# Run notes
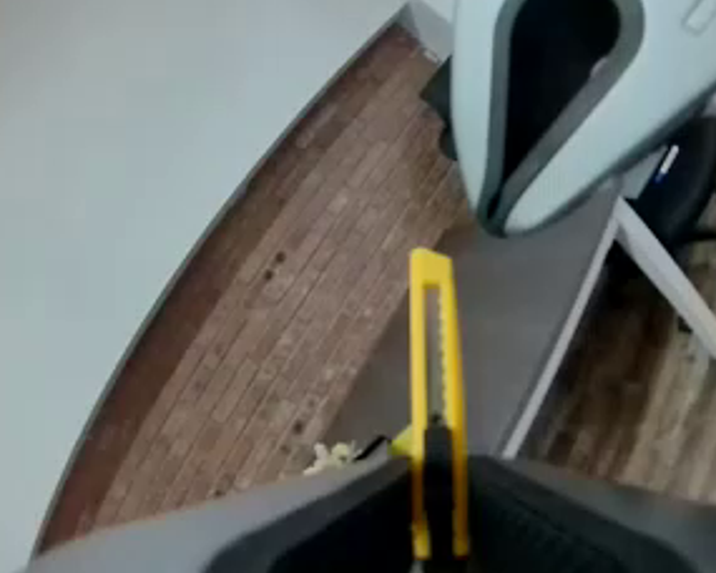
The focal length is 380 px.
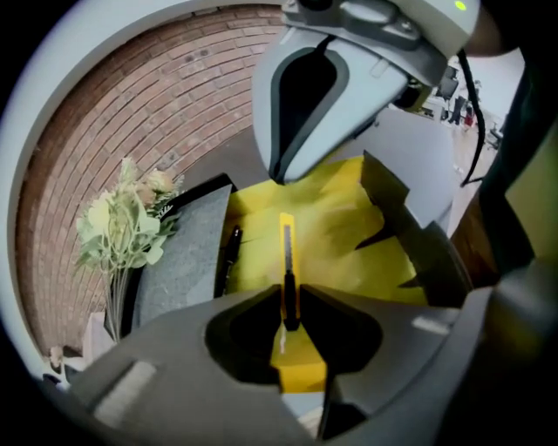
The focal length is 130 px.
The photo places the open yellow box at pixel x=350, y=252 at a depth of 0.4ft.
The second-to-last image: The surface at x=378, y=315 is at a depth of 4.5ft.
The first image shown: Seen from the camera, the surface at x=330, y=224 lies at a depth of 4.4ft.
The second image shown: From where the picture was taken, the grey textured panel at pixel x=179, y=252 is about 0.4ft away.
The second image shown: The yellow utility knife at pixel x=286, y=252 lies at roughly 0.4ft from the camera.
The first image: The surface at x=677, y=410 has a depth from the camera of 3.0ft.
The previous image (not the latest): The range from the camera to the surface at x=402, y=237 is 4.6ft.
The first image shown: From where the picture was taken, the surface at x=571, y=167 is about 0.3ft away.
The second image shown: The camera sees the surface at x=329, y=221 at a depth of 0.5ft.
